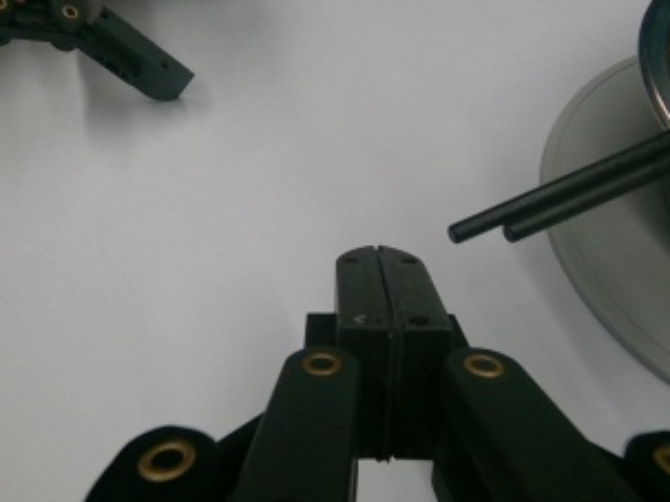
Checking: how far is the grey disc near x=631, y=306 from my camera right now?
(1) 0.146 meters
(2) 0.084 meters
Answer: 1
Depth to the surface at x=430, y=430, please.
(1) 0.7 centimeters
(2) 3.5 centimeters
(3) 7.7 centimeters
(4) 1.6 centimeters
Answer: 3
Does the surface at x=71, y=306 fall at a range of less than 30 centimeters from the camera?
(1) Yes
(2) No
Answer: 1
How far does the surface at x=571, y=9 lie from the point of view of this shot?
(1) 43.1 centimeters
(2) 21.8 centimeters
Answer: 2
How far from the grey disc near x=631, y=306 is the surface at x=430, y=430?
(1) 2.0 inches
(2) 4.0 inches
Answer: 2
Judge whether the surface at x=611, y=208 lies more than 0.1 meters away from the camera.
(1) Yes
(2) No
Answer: 1
